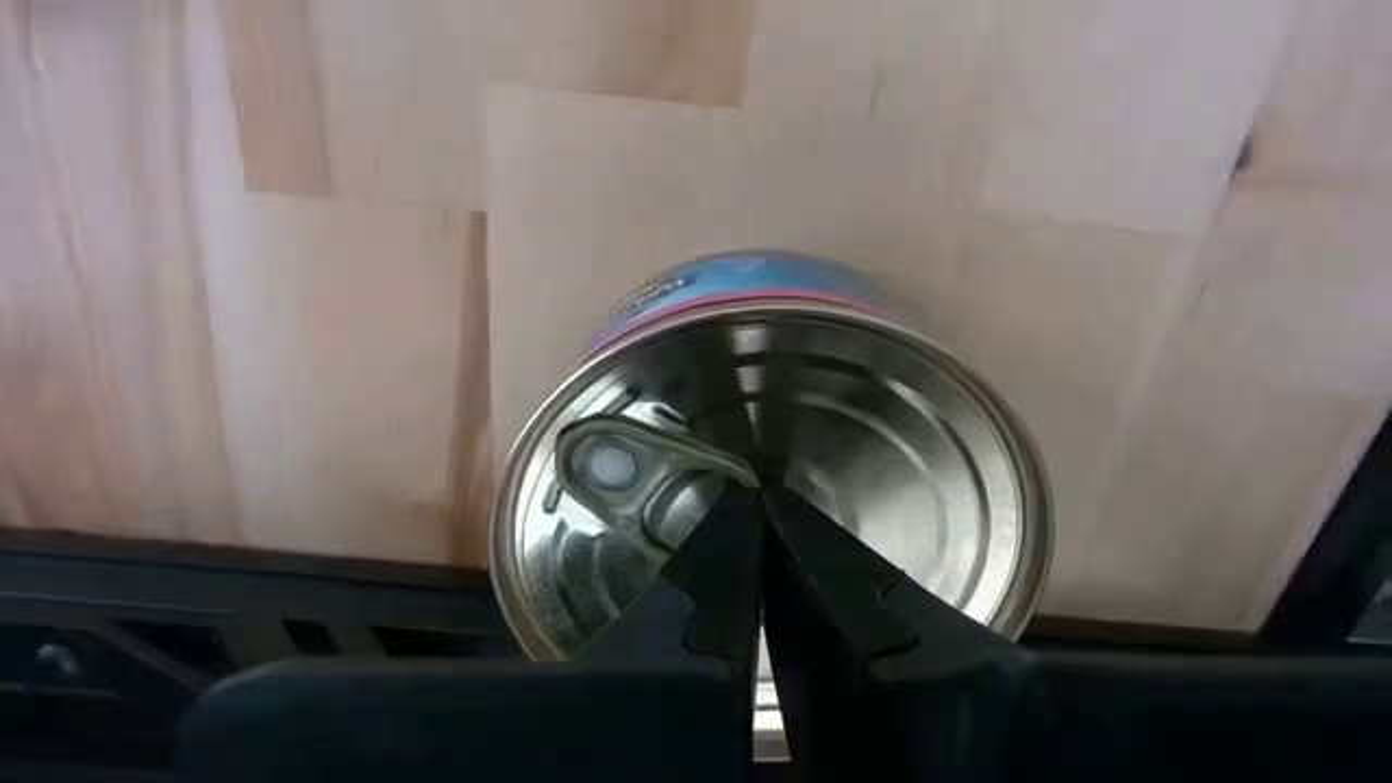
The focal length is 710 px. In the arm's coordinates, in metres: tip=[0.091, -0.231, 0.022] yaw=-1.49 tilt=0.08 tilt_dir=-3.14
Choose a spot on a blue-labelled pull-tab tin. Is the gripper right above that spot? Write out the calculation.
Blue-labelled pull-tab tin: at (914, 501)
Going straight down, the gripper lands at: (755, 442)
Offset right in the picture ~ 0.022 m
Offset up in the picture ~ 0.006 m (as if seen from straight overhead; perspective puts the point's pixel below the landing spot)
Picture right, in the arm's axes = (cos(yaw), sin(yaw)) = (cos(-1.49), sin(-1.49)) = (0.081, -0.997)
Picture up, in the arm's axes = (-sin(yaw), cos(yaw)) = (0.997, 0.081)
Move = offset right * picture right + offset up * picture up = 0.022 * (0.081, -0.997) + 0.006 * (0.997, 0.081) = (0.008, -0.021) m
Target = tip + move = (0.091, -0.231) + (0.008, -0.021) = (0.099, -0.252) m
Distance to move = sqrt(0.008**2 + (-0.021)**2) = 0.022 m
Lined up (within 0.02 m)? 0.022 >= 0.02, so no
